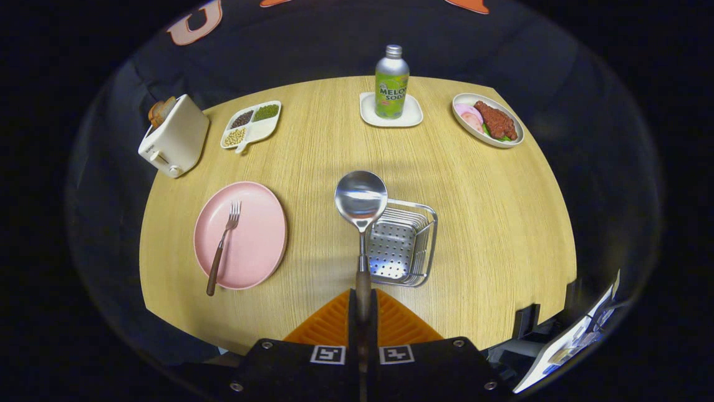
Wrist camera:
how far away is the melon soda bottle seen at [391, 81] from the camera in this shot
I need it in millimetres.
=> 298 millimetres
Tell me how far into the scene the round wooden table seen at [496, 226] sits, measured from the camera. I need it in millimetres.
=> 295 millimetres
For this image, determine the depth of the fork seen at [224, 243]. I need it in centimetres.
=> 31.4 centimetres
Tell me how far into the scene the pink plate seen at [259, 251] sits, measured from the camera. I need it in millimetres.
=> 305 millimetres
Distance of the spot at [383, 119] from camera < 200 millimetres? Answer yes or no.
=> no
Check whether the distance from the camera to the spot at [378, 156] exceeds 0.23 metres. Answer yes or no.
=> yes
